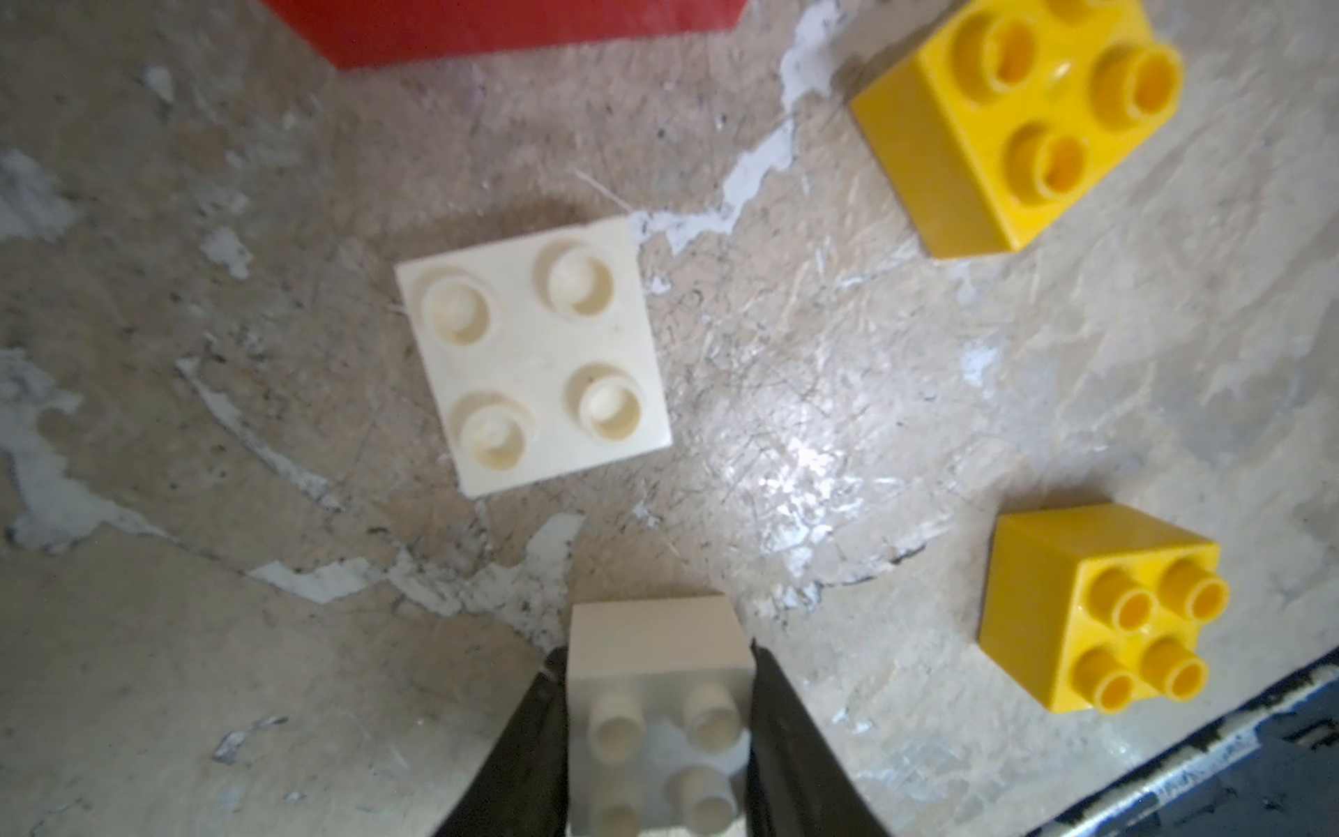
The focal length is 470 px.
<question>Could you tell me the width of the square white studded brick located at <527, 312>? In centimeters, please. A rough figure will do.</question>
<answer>About 3 cm.</answer>
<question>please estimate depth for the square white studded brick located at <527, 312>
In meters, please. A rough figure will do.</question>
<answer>About 0.06 m.</answer>
